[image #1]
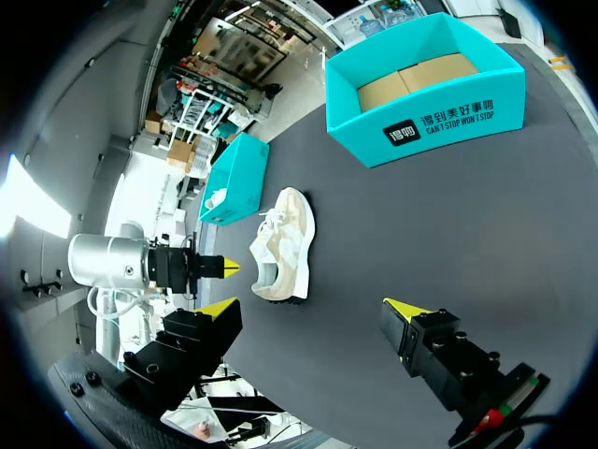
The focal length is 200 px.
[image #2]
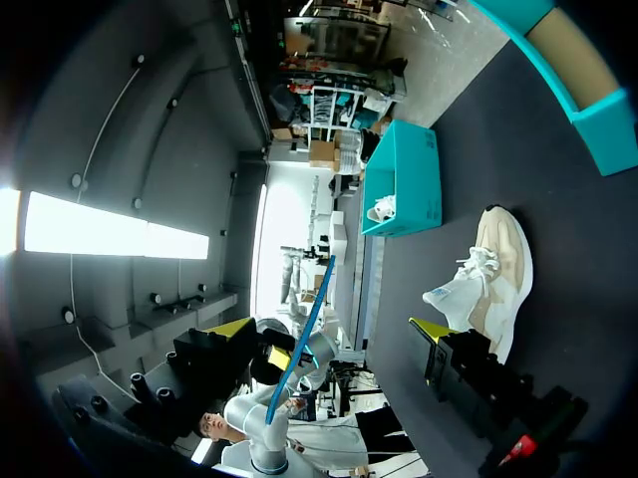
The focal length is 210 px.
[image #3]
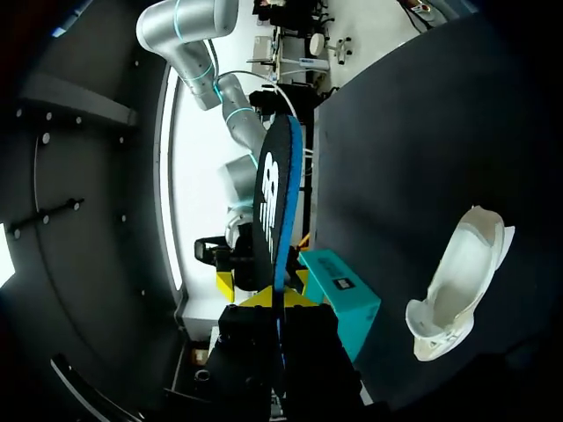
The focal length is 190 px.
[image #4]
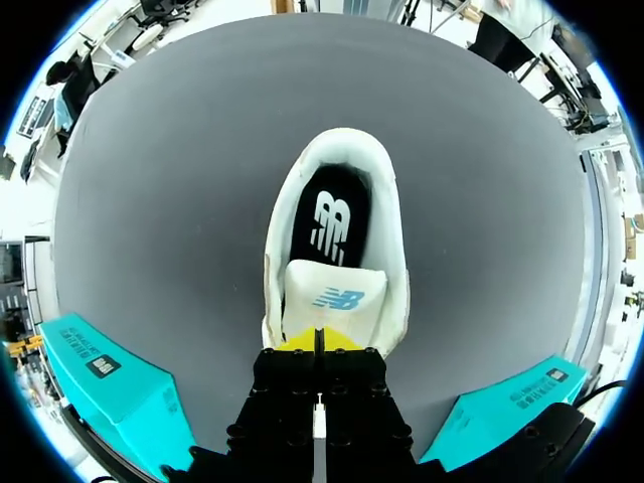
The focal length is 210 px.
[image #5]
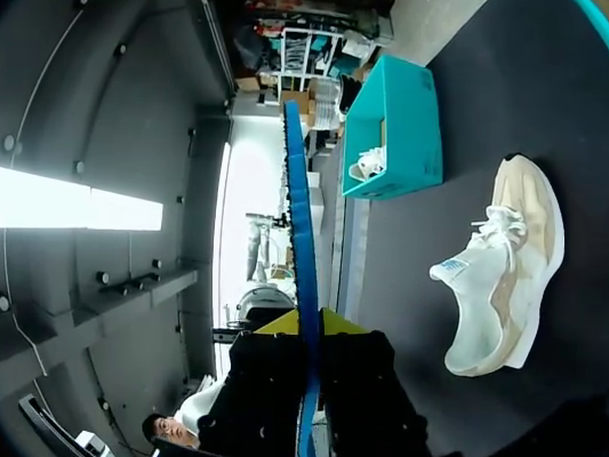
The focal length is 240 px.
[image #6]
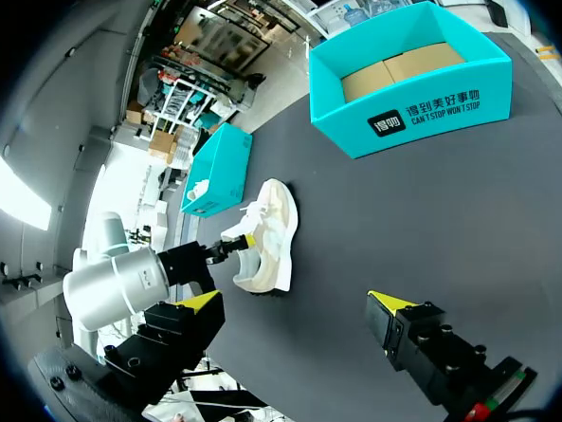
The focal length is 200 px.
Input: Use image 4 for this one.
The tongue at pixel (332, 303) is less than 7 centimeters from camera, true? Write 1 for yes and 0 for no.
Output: 0
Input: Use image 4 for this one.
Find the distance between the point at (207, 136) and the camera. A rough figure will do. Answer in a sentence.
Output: I'd say 22 centimeters.
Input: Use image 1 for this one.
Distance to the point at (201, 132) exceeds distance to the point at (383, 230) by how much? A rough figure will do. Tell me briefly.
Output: 297 centimeters, approximately.
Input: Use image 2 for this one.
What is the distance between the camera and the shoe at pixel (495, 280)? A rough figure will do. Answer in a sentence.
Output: That's 23 centimeters.
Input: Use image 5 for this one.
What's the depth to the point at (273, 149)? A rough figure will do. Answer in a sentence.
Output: Its depth is about 486 centimeters.
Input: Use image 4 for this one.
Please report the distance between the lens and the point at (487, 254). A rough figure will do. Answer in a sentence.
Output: The camera is 21 centimeters from the point at (487, 254).
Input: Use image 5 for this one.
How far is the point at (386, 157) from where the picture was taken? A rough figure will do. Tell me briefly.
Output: Roughly 42 centimeters.
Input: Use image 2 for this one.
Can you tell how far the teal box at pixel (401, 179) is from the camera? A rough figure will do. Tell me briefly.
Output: 49 centimeters or so.
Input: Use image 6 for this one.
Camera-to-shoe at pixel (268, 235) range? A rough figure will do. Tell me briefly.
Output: Approximately 43 centimeters.
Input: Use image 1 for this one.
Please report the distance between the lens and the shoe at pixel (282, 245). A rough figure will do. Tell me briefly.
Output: 42 centimeters from the camera.
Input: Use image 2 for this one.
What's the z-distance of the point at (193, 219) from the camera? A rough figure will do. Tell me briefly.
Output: 324 centimeters from the camera.
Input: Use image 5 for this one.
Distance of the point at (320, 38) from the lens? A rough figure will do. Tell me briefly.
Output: Roughly 254 centimeters from the viewpoint.
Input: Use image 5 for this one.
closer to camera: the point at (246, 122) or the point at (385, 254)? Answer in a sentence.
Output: The point at (385, 254) is nearer the lens.
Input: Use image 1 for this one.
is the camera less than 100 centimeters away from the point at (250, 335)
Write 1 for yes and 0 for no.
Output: 1
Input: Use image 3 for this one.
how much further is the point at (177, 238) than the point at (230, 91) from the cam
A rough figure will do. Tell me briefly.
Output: Roughly 262 centimeters farther from the camera.
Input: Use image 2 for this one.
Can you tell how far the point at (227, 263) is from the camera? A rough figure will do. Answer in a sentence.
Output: The point at (227, 263) sits about 468 centimeters away.
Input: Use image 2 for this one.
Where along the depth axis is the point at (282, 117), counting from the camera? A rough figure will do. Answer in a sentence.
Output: The camera is 317 centimeters from the point at (282, 117).
